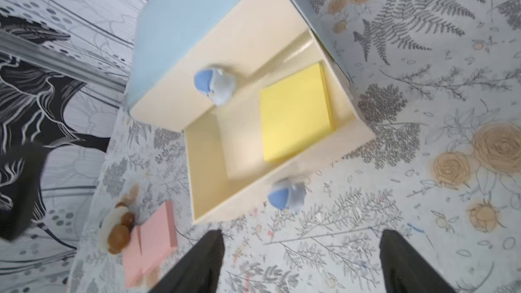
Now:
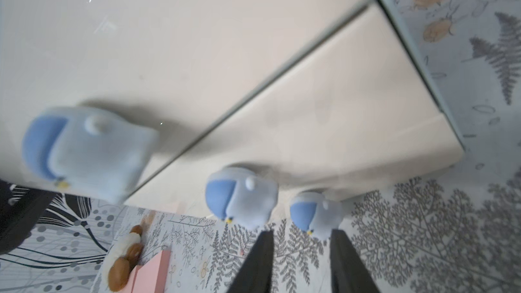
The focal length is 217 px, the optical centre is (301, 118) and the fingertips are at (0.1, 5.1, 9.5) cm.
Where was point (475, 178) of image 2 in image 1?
[355, 93]
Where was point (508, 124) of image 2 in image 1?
[366, 69]
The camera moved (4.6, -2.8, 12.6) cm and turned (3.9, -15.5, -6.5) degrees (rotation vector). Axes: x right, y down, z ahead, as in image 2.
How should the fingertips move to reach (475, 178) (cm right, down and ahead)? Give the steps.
Match in image 1: (355, 93)
Lens distortion: small, but non-square pixels can throw off triangulation
Depth by eye ≈ 11.1 cm
Right of the camera ≈ 8.9 cm
Down from the camera ≈ 2.9 cm
From the fingertips = (right, down, depth) − fingertips = (8.9, 2.9, 11.1) − (0.1, 5.1, 9.5) = (8.8, -2.2, 1.6) cm
Between the fingers? no
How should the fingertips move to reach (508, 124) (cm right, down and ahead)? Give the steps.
Match in image 1: (366, 69)
Lens distortion: small
With the camera's turn undone = (366, 69) rotated by (-3.9, 15.5, 6.5) degrees = (441, 91)
Disparity in x = 441 − 508 = -67 px
Pixels from centre = 441 − 301 = 140 px
Depth = (focal length × move right − pixels from centre × move ahead) ÷ disparity = (217 × 4.6 − 140 × 12.6) ÷ (-67) = (998.2 − 1764) ÷ (-67) = -765.8 ÷ (-67) = 11.4 cm
Right of the camera = (x − centre x) × depth ÷ focal length = (508 − 301) × 11.4 ÷ 217 = 10.9 cm
Down from the camera = (y − centre y) × depth ÷ focal length = (124 − 118) × 11.4 ÷ 217 = 0.3 cm
From the fingertips = (right, down, depth) − fingertips = (10.9, 0.3, 11.4) − (0.1, 5.1, 9.5) = (10.8, -4.8, 1.9) cm
Between the fingers? no
